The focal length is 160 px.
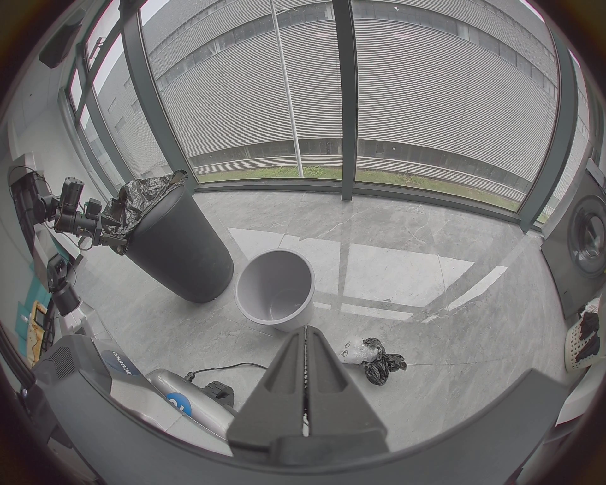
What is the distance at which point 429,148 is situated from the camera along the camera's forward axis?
719mm

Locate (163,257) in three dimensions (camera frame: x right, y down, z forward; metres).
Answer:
(-0.443, 0.047, 0.420)

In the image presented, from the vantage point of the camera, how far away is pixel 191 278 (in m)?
0.537

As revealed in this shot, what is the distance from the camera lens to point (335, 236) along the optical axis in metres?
0.829

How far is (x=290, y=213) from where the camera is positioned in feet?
3.296

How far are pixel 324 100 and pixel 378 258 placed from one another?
2.882 ft

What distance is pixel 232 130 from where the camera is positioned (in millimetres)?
973

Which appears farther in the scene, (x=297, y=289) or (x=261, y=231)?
(x=261, y=231)

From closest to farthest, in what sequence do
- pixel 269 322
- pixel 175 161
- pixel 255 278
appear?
pixel 269 322
pixel 255 278
pixel 175 161

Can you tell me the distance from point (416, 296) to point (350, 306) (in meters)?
0.279

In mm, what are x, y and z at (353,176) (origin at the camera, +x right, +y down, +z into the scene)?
(290, -383, 885)

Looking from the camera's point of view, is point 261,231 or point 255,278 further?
point 261,231

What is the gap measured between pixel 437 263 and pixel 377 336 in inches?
18.04

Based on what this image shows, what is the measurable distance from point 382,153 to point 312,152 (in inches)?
17.27

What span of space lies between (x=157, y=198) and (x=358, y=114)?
0.986 metres

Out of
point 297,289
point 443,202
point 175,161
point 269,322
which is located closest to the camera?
point 269,322

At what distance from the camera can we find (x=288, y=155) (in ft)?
3.449

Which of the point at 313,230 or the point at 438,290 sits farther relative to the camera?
the point at 313,230

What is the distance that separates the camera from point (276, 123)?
88.7cm

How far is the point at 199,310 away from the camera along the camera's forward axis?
64.7 centimetres

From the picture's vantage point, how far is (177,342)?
550 mm

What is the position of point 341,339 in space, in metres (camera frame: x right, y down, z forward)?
(0.134, 0.342, 0.519)

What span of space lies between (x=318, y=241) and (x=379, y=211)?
16.87 inches
